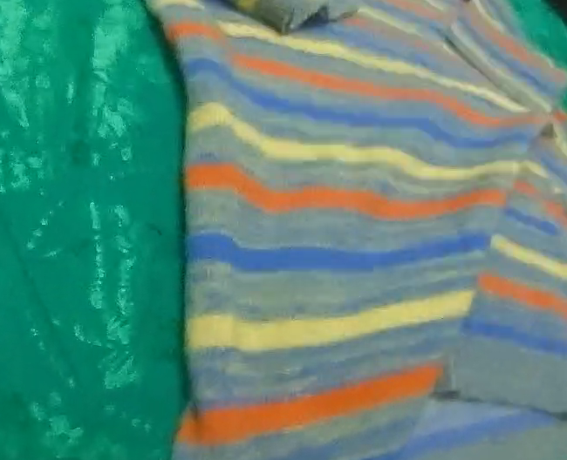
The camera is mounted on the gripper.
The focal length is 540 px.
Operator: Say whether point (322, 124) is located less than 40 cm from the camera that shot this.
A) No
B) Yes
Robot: B
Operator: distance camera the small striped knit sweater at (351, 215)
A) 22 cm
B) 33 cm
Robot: A
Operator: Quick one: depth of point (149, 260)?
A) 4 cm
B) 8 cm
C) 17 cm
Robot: C
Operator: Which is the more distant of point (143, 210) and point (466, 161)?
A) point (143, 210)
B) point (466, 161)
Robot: B
